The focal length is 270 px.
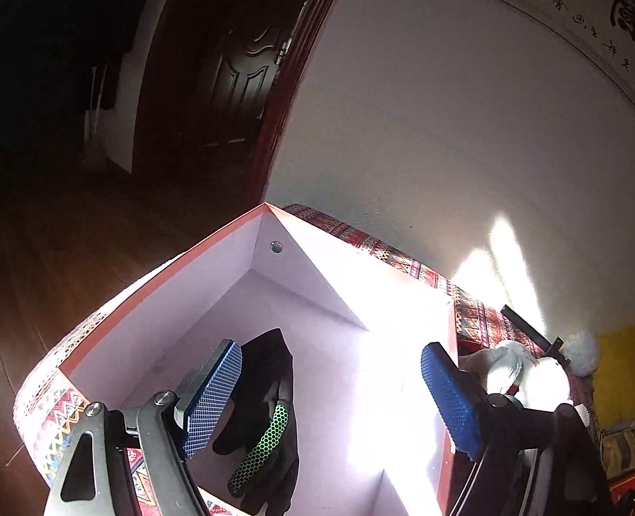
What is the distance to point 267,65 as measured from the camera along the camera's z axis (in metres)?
1.495

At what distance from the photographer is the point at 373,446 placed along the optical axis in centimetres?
23.9

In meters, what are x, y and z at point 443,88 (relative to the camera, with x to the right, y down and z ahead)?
(0.289, -0.402, 0.489)

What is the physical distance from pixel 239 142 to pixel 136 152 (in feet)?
2.752

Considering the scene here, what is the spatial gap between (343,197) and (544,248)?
0.564 metres

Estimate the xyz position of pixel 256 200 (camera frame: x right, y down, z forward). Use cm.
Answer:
(-19.6, -18.5, 83.5)

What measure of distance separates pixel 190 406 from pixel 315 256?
267 mm

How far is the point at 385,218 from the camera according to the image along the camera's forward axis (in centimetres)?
68.8

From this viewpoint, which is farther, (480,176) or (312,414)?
(480,176)

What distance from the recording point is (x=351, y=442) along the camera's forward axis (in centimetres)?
23.8

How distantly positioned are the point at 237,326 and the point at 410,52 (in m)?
0.683

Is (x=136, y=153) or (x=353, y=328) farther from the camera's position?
(x=136, y=153)

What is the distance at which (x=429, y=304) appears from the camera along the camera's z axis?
0.304 meters

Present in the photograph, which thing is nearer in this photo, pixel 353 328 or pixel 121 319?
pixel 121 319

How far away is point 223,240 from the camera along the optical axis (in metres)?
0.279

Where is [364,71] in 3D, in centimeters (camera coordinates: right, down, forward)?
(11.3, -47.0, 54.9)

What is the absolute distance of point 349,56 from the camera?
0.546 metres

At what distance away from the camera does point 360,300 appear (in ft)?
1.101

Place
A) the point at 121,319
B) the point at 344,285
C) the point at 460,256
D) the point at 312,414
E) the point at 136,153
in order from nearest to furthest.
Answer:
the point at 121,319 → the point at 312,414 → the point at 344,285 → the point at 460,256 → the point at 136,153

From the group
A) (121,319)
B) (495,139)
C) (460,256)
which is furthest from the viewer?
(460,256)

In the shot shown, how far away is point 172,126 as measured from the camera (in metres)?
1.172

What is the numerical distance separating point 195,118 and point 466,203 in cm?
143.1

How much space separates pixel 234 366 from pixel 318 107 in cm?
70.1
